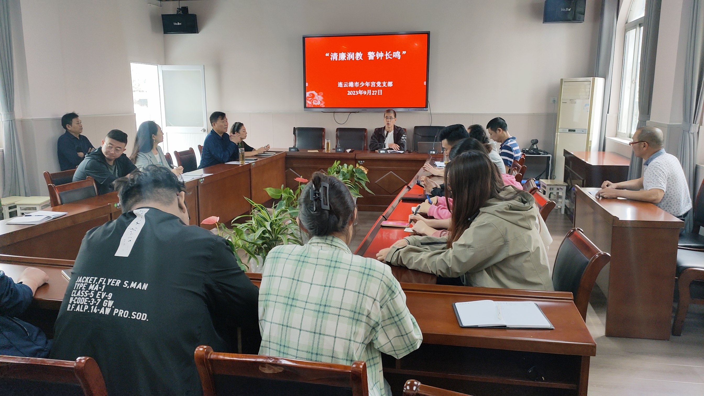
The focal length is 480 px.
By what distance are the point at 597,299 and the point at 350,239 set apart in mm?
2583

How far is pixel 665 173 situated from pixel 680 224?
0.58 meters

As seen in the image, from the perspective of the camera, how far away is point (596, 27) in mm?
6422

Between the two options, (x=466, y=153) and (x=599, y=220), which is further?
(x=599, y=220)

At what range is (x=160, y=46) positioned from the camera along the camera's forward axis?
7.52 meters

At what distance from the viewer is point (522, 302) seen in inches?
58.5

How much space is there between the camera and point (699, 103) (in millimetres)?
3512

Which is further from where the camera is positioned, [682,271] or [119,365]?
[682,271]

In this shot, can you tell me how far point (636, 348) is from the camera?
2.56 m

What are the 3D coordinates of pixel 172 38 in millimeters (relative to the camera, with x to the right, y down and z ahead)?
(-2816, -2507, 7543)

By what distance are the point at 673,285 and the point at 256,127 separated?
20.1 ft

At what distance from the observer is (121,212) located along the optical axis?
3.25 m

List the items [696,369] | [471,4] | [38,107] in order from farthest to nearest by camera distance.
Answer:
[471,4] → [38,107] → [696,369]

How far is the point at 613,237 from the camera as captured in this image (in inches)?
102

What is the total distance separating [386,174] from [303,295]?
181 inches

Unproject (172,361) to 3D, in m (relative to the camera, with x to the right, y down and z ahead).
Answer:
(-0.45, 0.41, 1.19)

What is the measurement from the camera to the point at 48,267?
1.84 m

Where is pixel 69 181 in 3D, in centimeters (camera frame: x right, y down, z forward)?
(-222, -13, 377)

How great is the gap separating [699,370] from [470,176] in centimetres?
161

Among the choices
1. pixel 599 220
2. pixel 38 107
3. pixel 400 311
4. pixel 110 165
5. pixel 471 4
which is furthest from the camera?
pixel 471 4

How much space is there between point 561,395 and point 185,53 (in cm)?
746

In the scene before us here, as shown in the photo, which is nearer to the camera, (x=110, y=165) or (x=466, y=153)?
(x=466, y=153)

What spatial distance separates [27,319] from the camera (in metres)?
1.72
